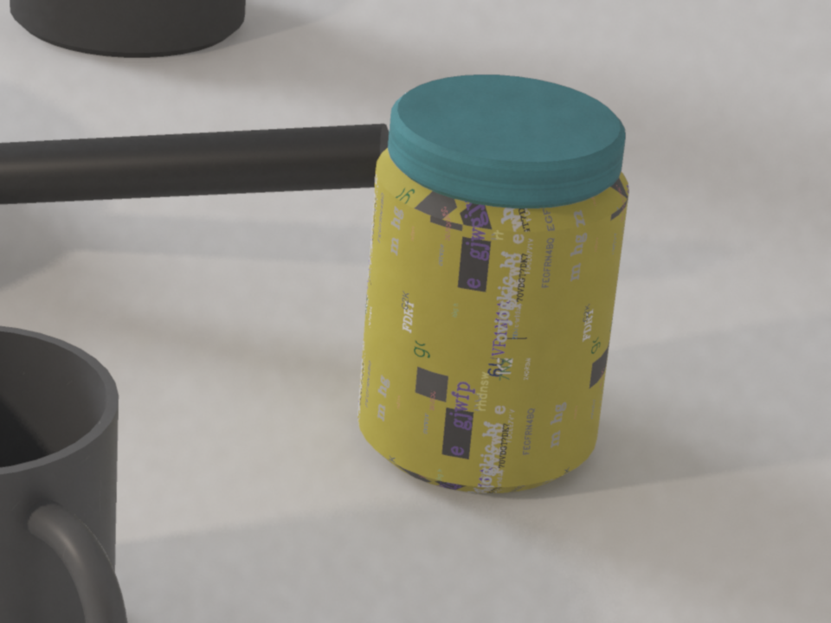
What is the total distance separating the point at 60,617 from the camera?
0.60m

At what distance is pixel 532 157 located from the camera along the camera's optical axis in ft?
2.24

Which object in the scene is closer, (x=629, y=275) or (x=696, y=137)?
(x=629, y=275)

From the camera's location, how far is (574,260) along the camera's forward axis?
0.70 meters

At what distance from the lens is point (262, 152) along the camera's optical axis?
79.6 centimetres

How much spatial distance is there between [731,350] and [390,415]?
0.521ft

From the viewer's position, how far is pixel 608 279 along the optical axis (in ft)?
2.35

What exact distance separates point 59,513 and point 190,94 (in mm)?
450

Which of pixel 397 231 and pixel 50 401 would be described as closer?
pixel 50 401

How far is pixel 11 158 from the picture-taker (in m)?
0.81

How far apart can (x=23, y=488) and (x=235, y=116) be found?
42.7 cm

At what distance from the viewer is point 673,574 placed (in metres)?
0.70

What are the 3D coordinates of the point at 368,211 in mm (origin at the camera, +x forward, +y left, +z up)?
(912, 18, 39)

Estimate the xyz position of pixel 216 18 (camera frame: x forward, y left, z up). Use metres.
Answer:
(1.044, 0.088, 0.130)

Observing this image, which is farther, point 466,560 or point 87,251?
point 87,251

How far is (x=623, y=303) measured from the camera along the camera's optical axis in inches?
33.78

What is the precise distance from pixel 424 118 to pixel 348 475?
117 millimetres
